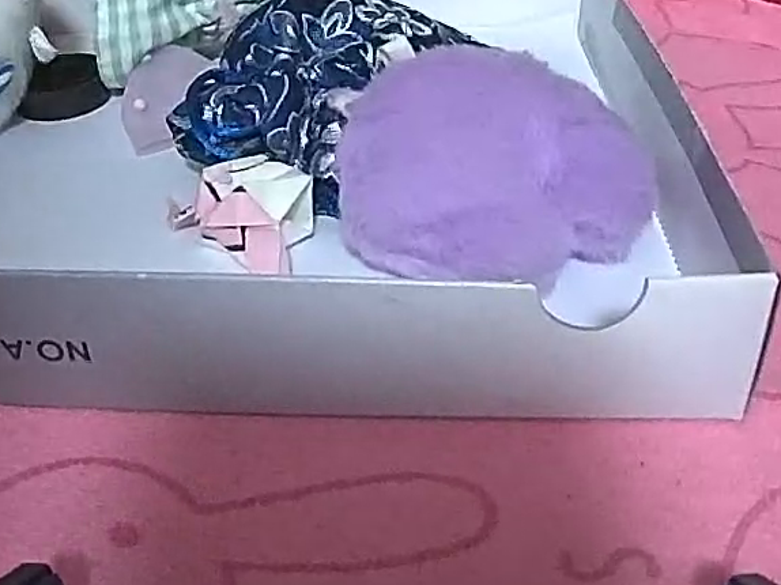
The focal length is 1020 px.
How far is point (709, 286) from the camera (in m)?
0.174
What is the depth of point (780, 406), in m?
0.201
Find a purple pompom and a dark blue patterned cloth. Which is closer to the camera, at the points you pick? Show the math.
Purple pompom: at (476, 165), depth ~ 21.6 cm
Dark blue patterned cloth: at (287, 74), depth ~ 25.0 cm
Depths: 21.6 < 25.0
Answer: purple pompom
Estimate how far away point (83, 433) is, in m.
0.188
